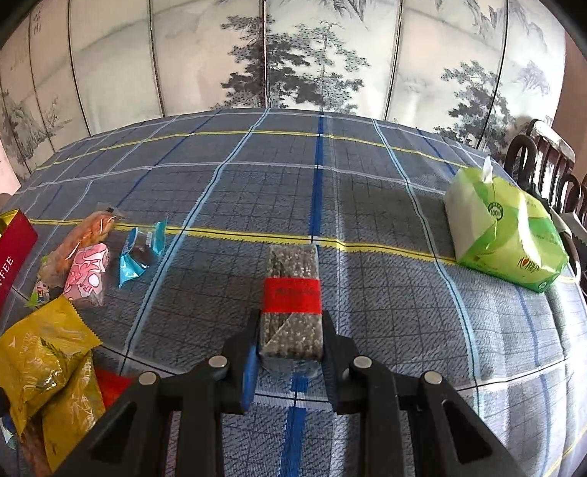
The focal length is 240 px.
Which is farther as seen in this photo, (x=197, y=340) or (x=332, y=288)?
(x=332, y=288)

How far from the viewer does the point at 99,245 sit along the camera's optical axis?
0.449ft

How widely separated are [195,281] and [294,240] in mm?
76

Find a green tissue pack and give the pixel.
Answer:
(508, 235)

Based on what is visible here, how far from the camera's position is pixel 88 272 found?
0.12 metres

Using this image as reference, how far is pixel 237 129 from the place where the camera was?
0.34 metres

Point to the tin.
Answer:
[4,258]

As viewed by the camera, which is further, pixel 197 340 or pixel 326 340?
pixel 197 340

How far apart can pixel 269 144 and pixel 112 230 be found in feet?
0.70

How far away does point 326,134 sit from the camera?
329 mm

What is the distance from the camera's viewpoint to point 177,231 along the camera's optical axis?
0.18 m

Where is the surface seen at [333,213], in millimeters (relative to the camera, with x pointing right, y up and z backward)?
(33, 21, -196)

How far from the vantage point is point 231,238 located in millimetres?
173

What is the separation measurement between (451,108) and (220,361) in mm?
1141

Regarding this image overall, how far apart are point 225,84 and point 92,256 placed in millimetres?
893

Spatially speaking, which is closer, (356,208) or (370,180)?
(356,208)

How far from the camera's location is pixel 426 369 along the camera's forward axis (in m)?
0.10

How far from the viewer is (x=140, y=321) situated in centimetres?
12.1

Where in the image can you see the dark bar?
(291, 296)

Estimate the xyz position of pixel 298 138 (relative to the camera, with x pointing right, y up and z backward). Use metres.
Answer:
(0.008, 0.141, -0.311)
